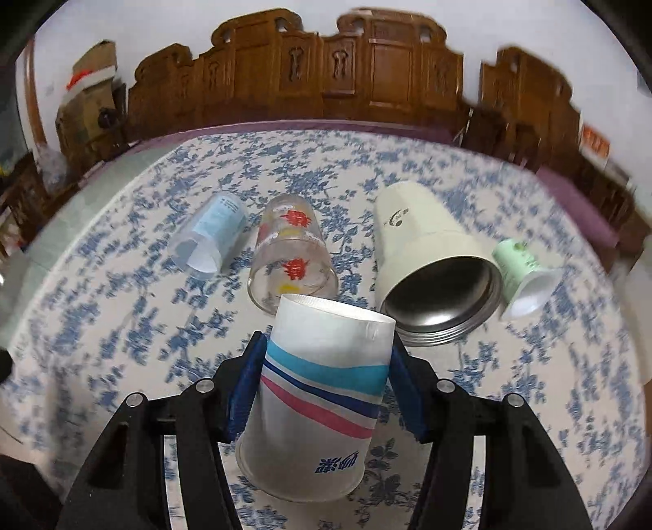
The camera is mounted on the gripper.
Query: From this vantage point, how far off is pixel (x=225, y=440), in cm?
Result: 5.9 cm
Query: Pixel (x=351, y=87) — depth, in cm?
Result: 94.0 cm
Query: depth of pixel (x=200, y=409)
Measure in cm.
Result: 6.1 cm
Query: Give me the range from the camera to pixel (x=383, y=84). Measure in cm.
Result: 90.3 cm
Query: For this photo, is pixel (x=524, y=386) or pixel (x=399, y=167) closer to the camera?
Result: pixel (x=524, y=386)
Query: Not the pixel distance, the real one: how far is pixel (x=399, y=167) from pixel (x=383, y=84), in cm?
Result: 87.5 cm
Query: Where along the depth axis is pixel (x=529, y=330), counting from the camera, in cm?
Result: 18.2 cm
